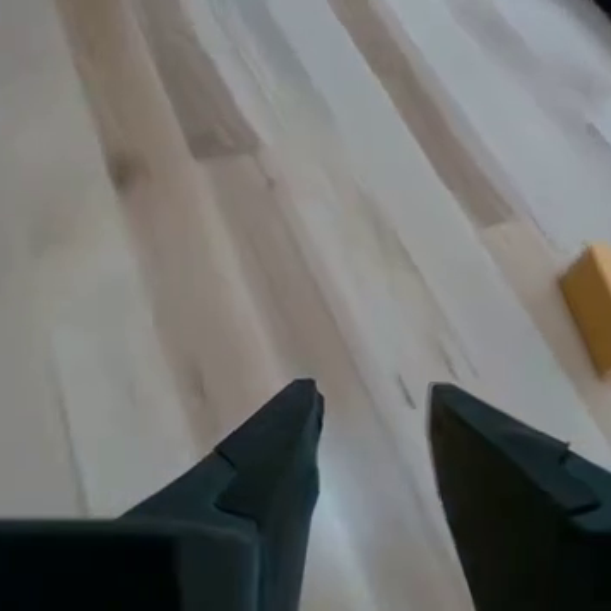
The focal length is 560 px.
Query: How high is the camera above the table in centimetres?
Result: 22.7
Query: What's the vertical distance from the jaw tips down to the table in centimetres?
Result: 12.7
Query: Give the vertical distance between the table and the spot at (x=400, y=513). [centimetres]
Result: 0.0
